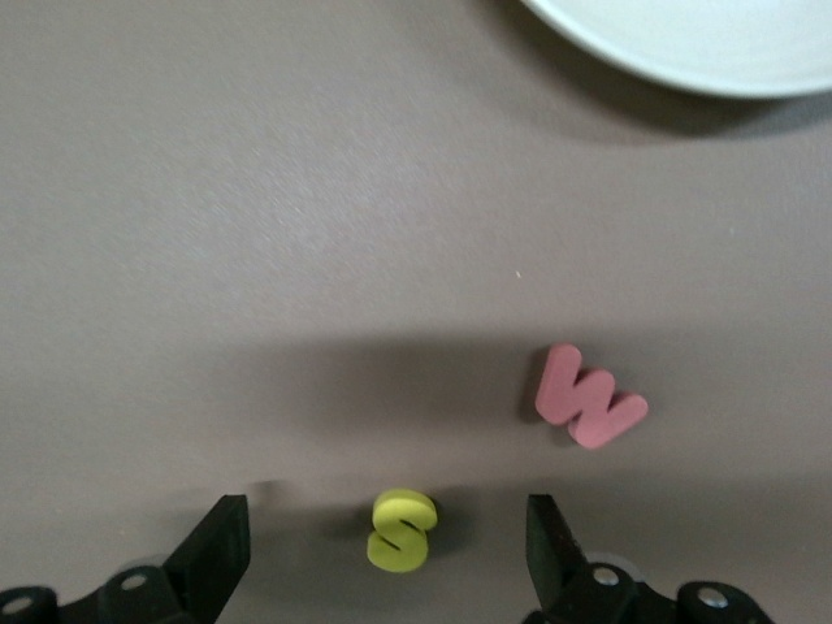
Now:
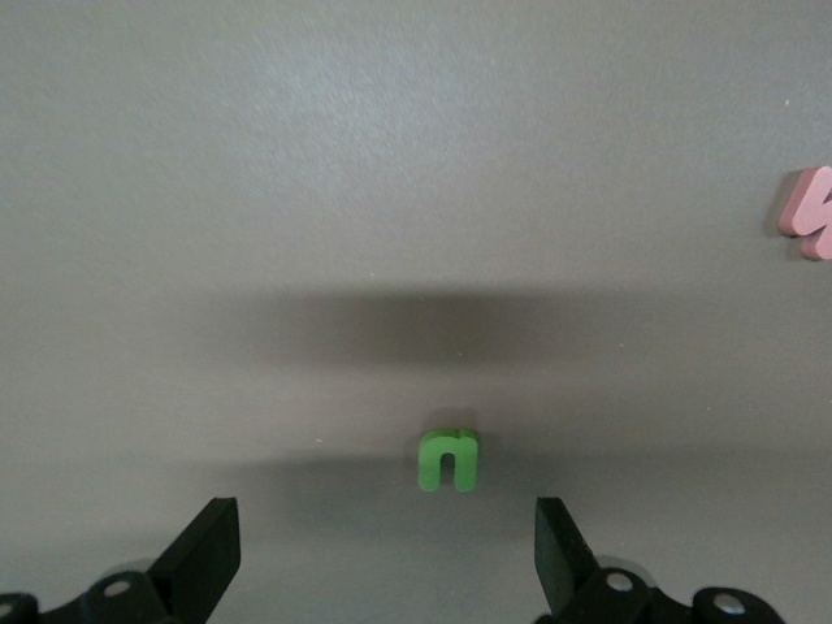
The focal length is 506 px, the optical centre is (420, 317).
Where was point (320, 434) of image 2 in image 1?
out of view
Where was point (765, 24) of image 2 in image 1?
[473, 197]
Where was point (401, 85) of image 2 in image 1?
[72, 300]
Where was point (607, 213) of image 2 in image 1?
[331, 416]
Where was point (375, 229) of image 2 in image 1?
[61, 460]
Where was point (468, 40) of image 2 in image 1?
[142, 246]
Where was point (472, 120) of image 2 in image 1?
[158, 329]
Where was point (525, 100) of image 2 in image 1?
[216, 303]
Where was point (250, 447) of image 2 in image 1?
out of view
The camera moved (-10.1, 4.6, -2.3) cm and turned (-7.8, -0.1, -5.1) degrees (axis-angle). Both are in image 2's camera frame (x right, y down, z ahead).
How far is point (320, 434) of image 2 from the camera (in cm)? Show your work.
Same point in image 1: out of view, so can't triangulate
Depth ≈ 20.3 cm
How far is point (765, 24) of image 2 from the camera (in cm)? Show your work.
Same point in image 1: (473, 197)
Lens distortion: small
With the camera's turn undone = (473, 197) rotated by (7.8, 0.1, 5.1) degrees = (490, 127)
Parallax in x = 490 - 765 = -275 px
Pixels from centre = 490 - 420 = 70 px
Depth = (focal length · move right - pixels from centre · move ahead) / parallax = (506 · (-10.1) - 70 · (-2.3)) / (-275) = (-5110.6 - (-161)) / (-275) = -4949.6 / (-275) = 18.0 cm
